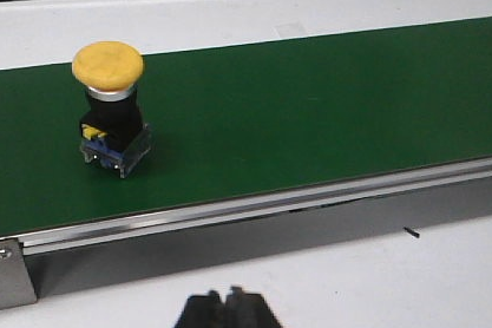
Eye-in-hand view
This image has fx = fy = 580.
Input: How wide is the yellow button seen at (109, 65), so I know how far to open the claw?
Output: 3.7 cm
